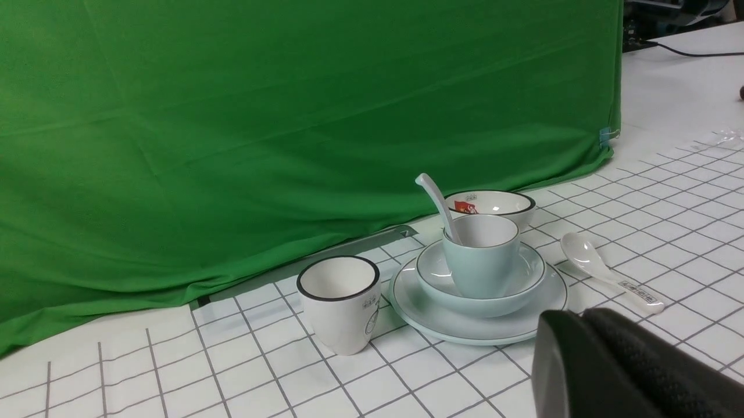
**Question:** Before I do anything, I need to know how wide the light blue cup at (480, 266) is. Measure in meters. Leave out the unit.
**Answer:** 0.066

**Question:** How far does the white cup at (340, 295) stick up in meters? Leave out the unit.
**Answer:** 0.078

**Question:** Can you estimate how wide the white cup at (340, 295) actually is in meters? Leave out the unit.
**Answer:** 0.066

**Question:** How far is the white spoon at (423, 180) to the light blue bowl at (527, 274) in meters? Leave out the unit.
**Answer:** 0.143

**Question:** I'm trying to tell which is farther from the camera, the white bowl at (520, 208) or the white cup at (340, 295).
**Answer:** white bowl

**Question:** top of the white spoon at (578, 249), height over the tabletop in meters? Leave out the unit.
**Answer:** 0.025

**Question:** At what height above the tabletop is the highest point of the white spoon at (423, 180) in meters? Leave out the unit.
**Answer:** 0.148

